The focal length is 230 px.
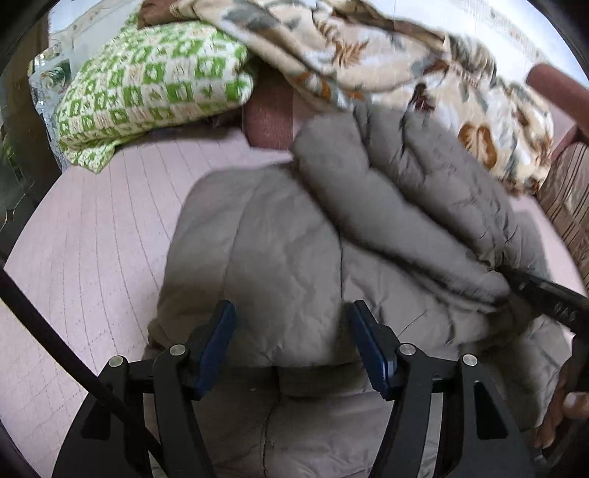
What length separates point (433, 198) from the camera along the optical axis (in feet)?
0.430

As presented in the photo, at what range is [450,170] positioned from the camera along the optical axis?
13.1 centimetres

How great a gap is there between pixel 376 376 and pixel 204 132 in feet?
1.507

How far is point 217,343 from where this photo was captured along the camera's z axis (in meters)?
0.083

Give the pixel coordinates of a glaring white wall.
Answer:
(515, 33)

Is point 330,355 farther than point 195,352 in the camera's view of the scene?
Yes

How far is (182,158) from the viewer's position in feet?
1.073

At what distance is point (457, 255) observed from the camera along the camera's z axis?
0.369 feet

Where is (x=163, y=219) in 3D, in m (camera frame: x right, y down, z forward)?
(-0.161, -0.033, 0.248)

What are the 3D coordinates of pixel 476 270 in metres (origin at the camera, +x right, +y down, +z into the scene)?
(0.114, 0.015, 0.107)

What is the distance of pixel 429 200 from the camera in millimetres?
133

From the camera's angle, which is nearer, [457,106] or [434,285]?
[434,285]

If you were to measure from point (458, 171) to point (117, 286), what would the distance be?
0.327 meters

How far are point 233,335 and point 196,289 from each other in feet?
0.128

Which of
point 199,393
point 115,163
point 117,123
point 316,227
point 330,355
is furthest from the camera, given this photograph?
point 115,163

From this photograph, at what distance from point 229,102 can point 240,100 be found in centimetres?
1.6

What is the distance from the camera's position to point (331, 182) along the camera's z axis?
0.155 m

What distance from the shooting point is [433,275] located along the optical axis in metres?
0.118
